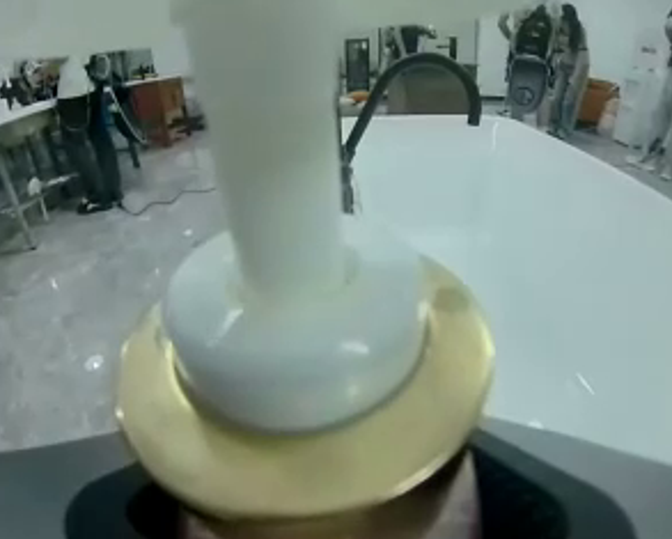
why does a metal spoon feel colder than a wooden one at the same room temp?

Metal conducts heat away from your hand faster than wood does.

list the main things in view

White tub, dark curved faucet, white post with rounded base, gold disc, people, tables, cable

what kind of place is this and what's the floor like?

Indoor workshop or studio, grey marbled floor

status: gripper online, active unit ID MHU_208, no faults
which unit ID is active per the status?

MHU_208

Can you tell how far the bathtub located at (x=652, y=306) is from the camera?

0.59 m

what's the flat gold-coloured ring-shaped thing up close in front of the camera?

It looks like a round, brass-coloured disc or flange around a white rounded base.

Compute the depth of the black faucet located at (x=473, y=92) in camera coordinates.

0.55 m

